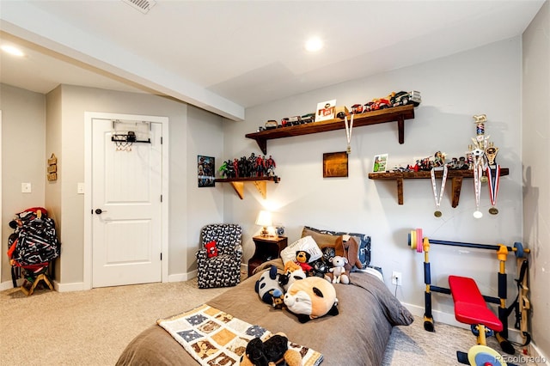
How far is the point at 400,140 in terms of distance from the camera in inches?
92.9

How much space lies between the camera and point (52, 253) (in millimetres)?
2807

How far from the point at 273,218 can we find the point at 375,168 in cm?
149

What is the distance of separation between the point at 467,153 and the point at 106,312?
371cm

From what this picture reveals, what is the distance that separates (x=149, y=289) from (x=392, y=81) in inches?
147

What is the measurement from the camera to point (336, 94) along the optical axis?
2807mm

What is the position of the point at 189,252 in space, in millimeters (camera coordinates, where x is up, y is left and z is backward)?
(-993, 1227, -3367)

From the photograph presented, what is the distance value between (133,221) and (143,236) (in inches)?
9.5

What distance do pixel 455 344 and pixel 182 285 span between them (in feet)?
9.62

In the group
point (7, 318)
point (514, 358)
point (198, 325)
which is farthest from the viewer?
point (7, 318)

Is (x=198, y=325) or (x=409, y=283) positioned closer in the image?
(x=198, y=325)

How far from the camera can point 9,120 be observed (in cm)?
294

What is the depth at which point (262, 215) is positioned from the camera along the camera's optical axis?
3.16m

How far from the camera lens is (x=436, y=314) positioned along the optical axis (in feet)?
7.21

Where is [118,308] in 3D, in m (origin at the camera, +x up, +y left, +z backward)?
(-1.32, 1.66, -2.48)

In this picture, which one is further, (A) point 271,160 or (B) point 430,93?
(A) point 271,160

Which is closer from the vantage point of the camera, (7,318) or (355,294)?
(355,294)

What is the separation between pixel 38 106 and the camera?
10.4 ft

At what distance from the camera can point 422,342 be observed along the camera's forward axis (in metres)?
1.90

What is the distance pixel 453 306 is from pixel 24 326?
12.9ft

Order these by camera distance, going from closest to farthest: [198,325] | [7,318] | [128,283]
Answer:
[198,325], [7,318], [128,283]

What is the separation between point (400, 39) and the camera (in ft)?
6.47

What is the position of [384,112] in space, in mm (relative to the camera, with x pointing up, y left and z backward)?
(662, -1023, -2191)
